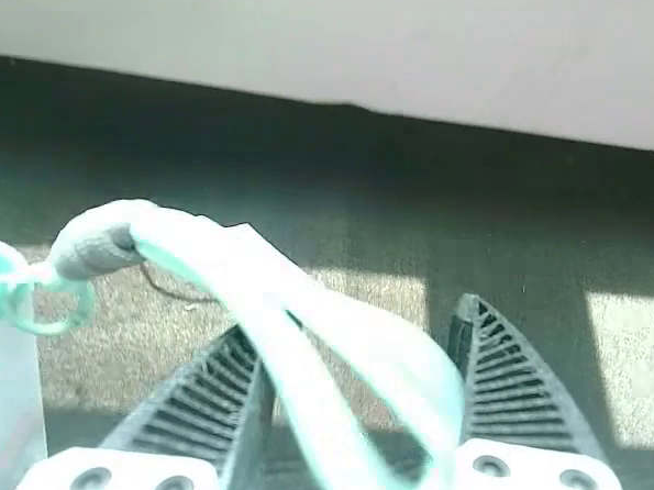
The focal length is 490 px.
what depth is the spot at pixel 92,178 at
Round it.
I'd say 39 cm.

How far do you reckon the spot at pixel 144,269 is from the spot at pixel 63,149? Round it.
Somewhere around 12 cm.

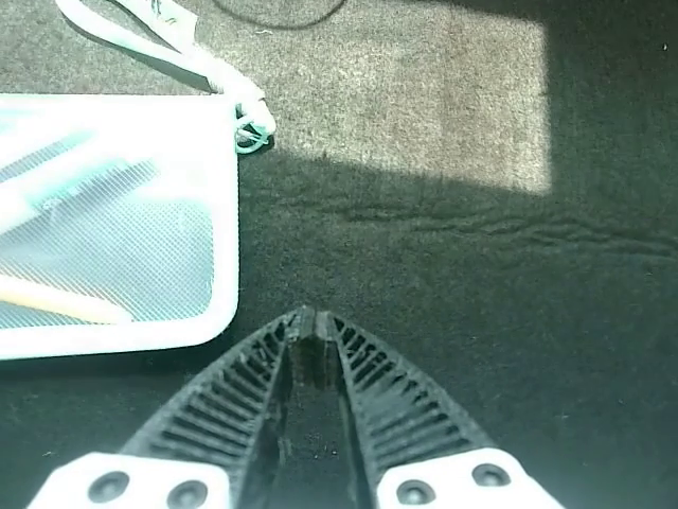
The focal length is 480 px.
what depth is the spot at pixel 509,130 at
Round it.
I'd say 30 cm.

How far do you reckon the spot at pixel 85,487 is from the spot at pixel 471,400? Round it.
Somewhere around 22 cm.

